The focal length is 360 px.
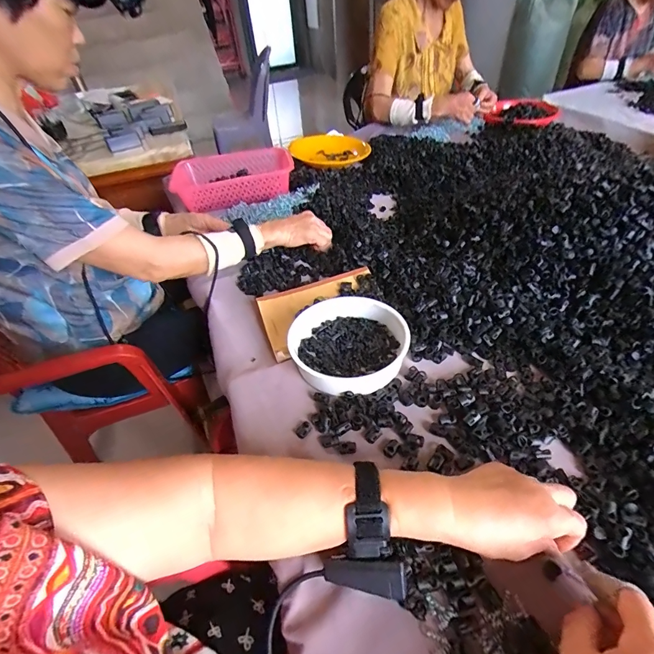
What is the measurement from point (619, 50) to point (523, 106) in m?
0.781

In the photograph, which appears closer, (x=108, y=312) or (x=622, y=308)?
(x=622, y=308)

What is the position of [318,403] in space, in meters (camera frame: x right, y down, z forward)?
(-0.011, 0.099, 0.469)

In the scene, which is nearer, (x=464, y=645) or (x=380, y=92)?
(x=464, y=645)

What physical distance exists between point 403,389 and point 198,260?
379 millimetres

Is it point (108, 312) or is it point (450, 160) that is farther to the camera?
point (450, 160)

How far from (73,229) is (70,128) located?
1801 mm

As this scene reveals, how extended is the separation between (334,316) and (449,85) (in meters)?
1.207

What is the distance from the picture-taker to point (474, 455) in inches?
16.09

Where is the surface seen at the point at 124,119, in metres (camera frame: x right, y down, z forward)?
(-0.899, -0.922, 1.616)

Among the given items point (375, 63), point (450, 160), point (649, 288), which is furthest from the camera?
point (375, 63)

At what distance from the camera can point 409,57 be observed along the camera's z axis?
115.4cm

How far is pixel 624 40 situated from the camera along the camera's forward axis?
5.070 ft

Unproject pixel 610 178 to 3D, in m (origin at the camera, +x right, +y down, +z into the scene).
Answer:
(0.442, -0.232, 0.567)

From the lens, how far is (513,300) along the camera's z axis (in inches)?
21.15

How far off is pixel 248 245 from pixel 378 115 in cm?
91.7

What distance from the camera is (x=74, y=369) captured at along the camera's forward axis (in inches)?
23.17

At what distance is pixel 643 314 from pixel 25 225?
2.746 feet

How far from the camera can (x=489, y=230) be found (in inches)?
24.22

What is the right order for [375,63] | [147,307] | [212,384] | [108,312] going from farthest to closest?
[375,63], [212,384], [147,307], [108,312]

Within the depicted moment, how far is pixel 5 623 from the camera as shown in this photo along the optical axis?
0.181 metres

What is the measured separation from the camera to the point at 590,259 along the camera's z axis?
0.538 metres

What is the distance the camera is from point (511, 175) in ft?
2.919
